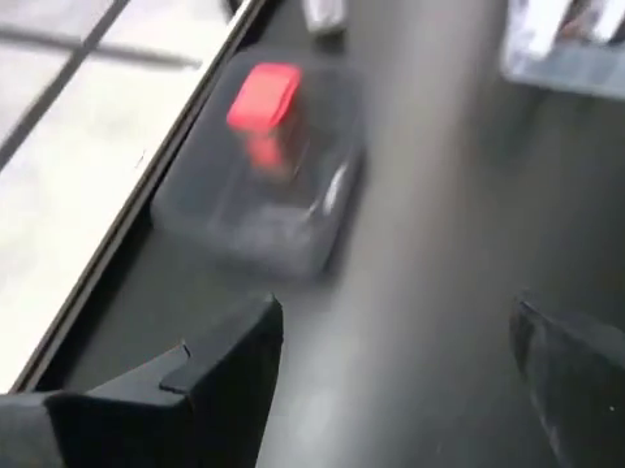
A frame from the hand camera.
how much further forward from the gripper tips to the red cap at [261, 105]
Approx. 0.29 m.

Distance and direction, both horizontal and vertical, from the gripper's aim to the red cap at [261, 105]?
0.09 m to the left and 0.04 m up in the gripper's own frame.

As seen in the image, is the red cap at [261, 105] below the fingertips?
No.

